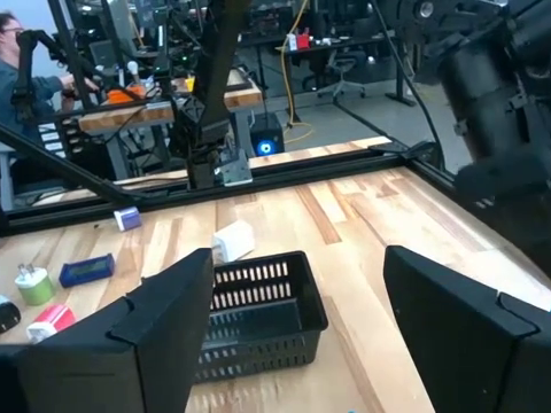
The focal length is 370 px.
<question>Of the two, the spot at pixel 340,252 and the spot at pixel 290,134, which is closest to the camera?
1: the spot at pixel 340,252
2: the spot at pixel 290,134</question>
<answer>1: the spot at pixel 340,252</answer>
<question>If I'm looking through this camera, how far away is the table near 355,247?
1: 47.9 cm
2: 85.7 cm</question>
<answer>1: 47.9 cm</answer>
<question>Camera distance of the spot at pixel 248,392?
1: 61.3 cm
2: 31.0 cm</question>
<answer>2: 31.0 cm</answer>
